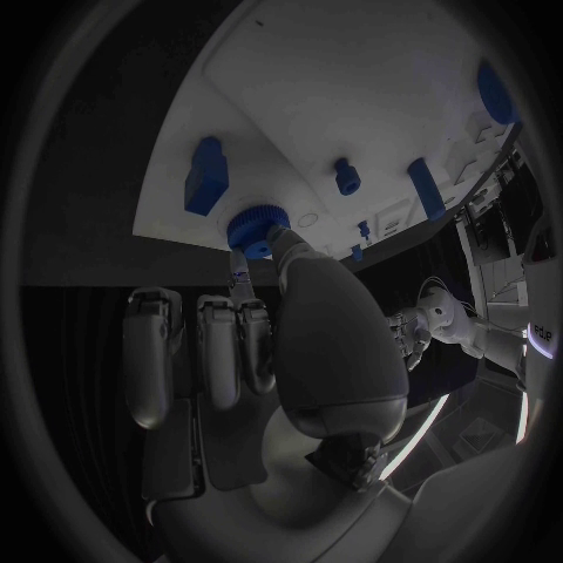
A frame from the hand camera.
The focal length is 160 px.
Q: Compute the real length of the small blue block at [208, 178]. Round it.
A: 0.03 m
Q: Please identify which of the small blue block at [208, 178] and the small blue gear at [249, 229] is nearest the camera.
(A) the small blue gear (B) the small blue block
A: B
